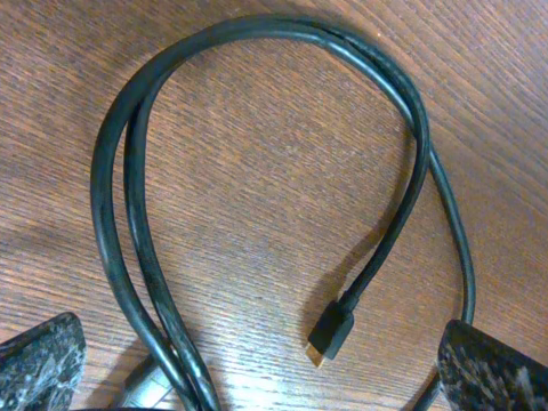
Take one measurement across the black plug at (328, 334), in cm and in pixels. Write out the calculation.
Physical span ≈ 1.4 cm
Opposite edges: (314, 326), (341, 343)
Apparent span = √((341 - 314)² + (343 - 326)²) = 32 px
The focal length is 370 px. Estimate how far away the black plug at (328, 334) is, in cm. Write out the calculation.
Depth = focal length · physical span / apparent span = 370 · 1.4 / 32 = 16.2 cm
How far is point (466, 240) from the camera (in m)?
0.192
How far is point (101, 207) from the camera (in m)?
0.110
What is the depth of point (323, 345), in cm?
16.4
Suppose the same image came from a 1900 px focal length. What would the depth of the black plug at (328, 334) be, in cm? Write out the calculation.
Depth = focal length · physical span / apparent span = 1900 · 1.4 / 32 = 83.1 cm
